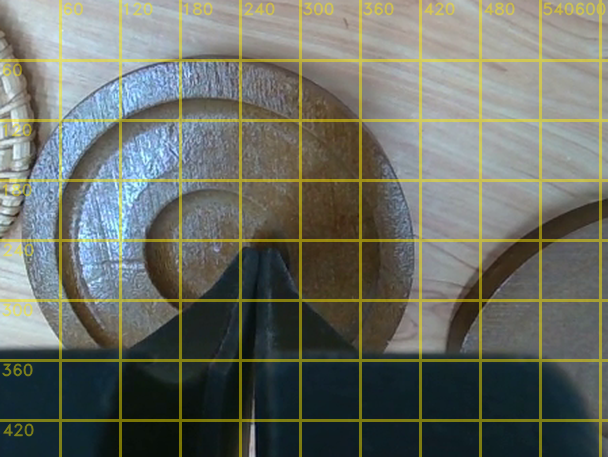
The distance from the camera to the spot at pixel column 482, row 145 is 143 mm.
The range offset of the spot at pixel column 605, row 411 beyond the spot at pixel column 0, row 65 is 31 mm.
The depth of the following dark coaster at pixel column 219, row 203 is 145 mm.
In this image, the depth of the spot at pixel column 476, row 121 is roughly 141 mm.
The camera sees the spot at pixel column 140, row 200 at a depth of 144 mm.
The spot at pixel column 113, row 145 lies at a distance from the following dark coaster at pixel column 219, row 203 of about 33 mm.
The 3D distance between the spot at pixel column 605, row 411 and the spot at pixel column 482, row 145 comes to 89 mm.
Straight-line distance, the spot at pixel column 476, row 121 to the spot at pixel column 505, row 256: 40 mm.
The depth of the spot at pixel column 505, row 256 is 152 mm.
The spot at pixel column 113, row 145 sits 139 mm from the camera.
